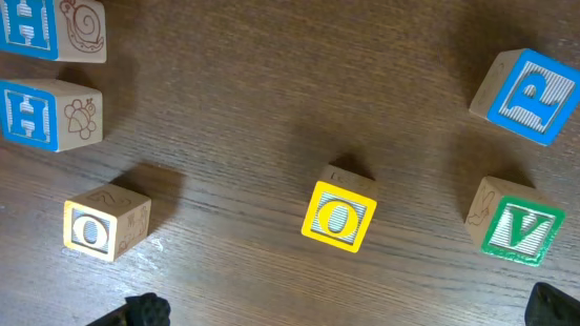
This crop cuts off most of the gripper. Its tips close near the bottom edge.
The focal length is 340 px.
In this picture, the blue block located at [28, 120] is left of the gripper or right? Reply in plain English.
left
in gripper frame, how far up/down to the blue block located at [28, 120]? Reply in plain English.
Shift 2.9cm up.
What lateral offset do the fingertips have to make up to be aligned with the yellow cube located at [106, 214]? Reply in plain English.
From here, 12.3cm left.
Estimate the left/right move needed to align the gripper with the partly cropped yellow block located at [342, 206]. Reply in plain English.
Probably 0.3cm right.
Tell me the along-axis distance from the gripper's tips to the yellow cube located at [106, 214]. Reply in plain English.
It's 8.6cm.
